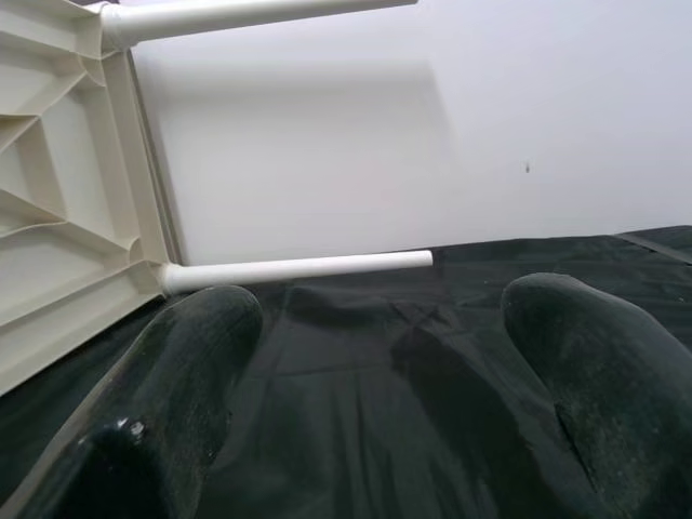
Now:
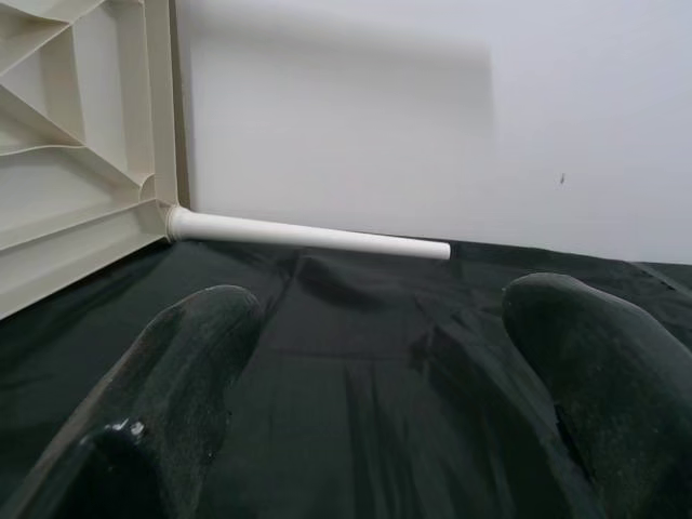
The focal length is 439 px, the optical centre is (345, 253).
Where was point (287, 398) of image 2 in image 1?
[274, 415]
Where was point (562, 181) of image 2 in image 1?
[528, 170]
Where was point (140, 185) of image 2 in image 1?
[127, 249]
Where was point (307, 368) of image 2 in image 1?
[294, 386]
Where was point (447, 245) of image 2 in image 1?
[428, 253]
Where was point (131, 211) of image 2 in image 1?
[124, 275]
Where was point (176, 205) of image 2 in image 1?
[167, 263]
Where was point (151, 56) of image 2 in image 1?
[122, 132]
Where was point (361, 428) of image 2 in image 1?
[344, 430]
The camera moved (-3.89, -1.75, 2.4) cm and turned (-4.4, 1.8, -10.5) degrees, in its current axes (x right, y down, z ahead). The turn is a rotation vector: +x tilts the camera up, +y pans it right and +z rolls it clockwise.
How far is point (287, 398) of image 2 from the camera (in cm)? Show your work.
Match in image 1: (274, 415)
Lens distortion: small
Corrected for the turn = (274, 415) rotated by (4.4, -1.8, 10.5) degrees = (237, 362)
Disparity in x = 237 - 287 = -50 px
Pixels from centre = 237 - 345 = -108 px
Depth = (focal length * move right - pixels from centre * move ahead) / disparity = (439 * (-3.89) - (-108) * 2.4) / (-50) = (-1707.71 - (-259.2)) / (-50) = -1448.51 / (-50) = 29.0 cm
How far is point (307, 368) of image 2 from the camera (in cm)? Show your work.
Match in image 1: (294, 386)
Lens distortion: small
Corrected for the turn = (294, 386) rotated by (4.4, -1.8, 10.5) degrees = (261, 338)
Disparity in x = 261 - 307 = -46 px
Pixels from centre = 261 - 345 = -84 px
Depth = (focal length * move right - pixels from centre * move ahead) / disparity = (439 * (-3.89) - (-84) * 2.4) / (-46) = (-1707.71 - (-201.6)) / (-46) = -1506.11 / (-46) = 32.7 cm
